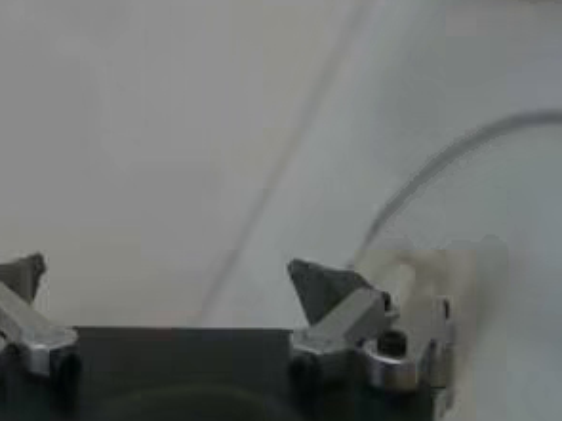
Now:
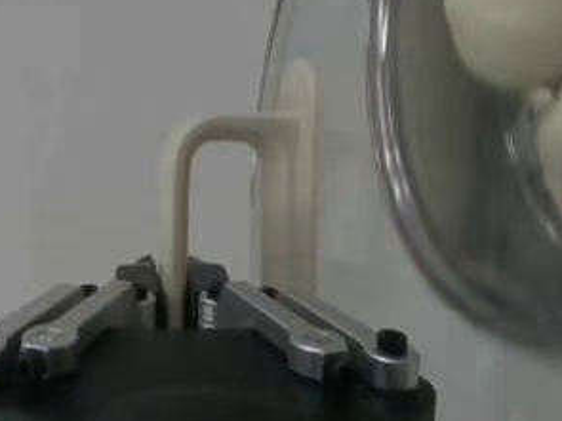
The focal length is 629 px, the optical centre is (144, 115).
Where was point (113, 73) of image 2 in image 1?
out of view
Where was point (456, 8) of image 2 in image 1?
out of view
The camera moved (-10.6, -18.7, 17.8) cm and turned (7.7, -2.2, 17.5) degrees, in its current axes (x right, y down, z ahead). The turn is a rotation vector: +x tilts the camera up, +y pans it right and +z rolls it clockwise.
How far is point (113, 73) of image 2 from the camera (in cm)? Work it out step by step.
Same point in image 1: out of view, so can't triangulate
Depth ≈ 54.0 cm
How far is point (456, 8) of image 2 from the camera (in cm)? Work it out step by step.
Same point in image 1: out of view, so can't triangulate
Depth ≈ 31.2 cm
